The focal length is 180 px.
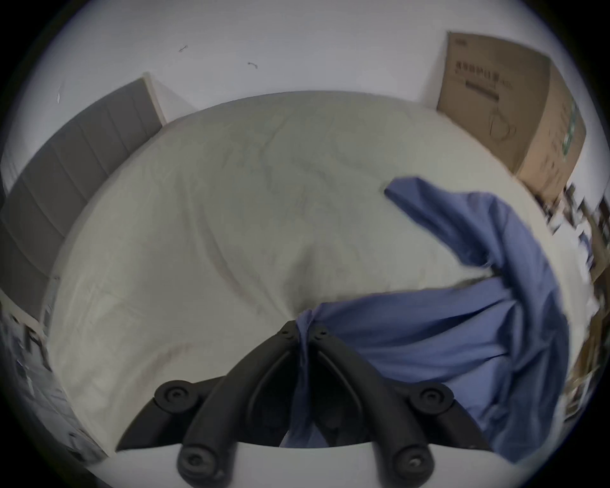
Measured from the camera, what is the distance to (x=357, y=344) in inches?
4.49

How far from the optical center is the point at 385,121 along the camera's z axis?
1.200 ft

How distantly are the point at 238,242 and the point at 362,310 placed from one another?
0.12m

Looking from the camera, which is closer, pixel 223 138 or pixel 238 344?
pixel 238 344

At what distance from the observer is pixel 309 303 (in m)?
0.13

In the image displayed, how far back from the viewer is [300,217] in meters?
0.18

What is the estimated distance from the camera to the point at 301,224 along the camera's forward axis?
0.18m

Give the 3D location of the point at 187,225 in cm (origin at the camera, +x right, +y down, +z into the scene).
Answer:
(-14.0, -2.2, 18.5)

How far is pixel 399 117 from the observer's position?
402mm

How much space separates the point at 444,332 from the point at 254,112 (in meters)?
0.63

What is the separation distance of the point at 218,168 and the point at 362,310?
10.95 inches

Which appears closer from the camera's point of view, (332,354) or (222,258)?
(332,354)

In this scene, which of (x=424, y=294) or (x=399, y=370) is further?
(x=424, y=294)

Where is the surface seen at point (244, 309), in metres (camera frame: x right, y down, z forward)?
(-0.048, 0.052, 0.132)

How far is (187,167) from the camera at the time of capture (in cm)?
27.1

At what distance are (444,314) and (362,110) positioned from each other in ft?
1.79

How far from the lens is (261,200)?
19.9 centimetres

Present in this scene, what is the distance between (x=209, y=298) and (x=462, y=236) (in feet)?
0.82

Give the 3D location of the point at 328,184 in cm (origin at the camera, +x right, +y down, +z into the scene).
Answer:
(2.8, -7.2, 21.1)

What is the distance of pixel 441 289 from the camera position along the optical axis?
131 millimetres

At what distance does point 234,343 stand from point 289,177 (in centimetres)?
19.5

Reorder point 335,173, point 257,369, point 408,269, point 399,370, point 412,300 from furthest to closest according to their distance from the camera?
point 335,173 > point 408,269 > point 412,300 > point 399,370 > point 257,369

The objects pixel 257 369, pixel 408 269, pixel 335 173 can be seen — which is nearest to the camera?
pixel 257 369
